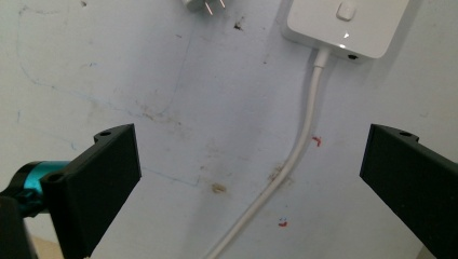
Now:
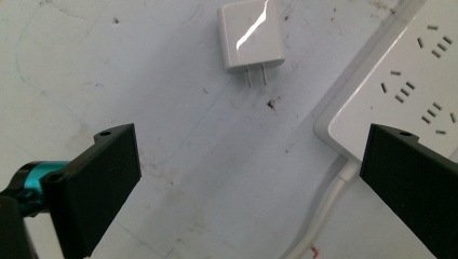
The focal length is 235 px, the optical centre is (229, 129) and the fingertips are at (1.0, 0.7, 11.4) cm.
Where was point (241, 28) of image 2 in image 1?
out of view
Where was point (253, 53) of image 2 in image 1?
out of view
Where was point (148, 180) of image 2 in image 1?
[160, 128]
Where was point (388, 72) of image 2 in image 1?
out of view
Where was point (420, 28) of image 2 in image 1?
out of view
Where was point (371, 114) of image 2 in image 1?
out of view
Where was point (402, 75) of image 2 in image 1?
out of view
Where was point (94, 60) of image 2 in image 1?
[80, 45]
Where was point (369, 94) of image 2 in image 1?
out of view
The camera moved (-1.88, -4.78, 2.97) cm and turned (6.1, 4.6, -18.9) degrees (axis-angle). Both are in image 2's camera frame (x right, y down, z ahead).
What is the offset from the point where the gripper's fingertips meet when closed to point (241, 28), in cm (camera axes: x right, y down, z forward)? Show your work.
In image 1: out of view, so can't triangulate
Depth by eye ≈ 17.4 cm
Right of the camera = (x − centre x) × depth / focal length = (241 − 229) × 17.4 / 235 = 0.9 cm
Down from the camera = (y − centre y) × depth / focal length = (28 − 129) × 17.4 / 235 = -7.5 cm
From the fingertips = (right, down, depth) − fingertips = (0.9, -7.5, 17.4) − (1.0, 0.7, 11.4) = (-0.1, -8.2, 6.0) cm
Would closing now pinch that exact spot? no
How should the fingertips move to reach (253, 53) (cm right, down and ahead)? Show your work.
In image 1: out of view, so can't triangulate
Depth by eye ≈ 17.5 cm
Right of the camera = (x − centre x) × depth / focal length = (253 − 229) × 17.5 / 235 = 1.8 cm
Down from the camera = (y − centre y) × depth / focal length = (53 − 129) × 17.5 / 235 = -5.7 cm
From the fingertips = (right, down, depth) − fingertips = (1.8, -5.7, 17.5) − (1.0, 0.7, 11.4) = (0.8, -6.4, 6.1) cm
Would closing now pinch that exact spot? no
